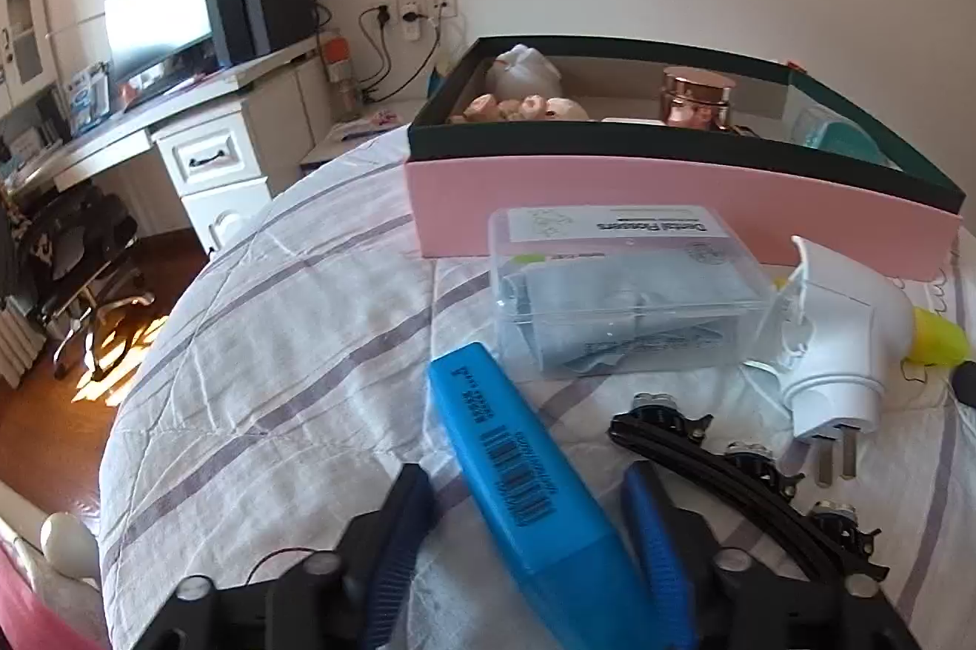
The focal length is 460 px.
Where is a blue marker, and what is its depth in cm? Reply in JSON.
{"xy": [563, 554], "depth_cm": 8.9}
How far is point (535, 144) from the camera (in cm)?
15.2
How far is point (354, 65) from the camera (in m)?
1.070
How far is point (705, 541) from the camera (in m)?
0.080
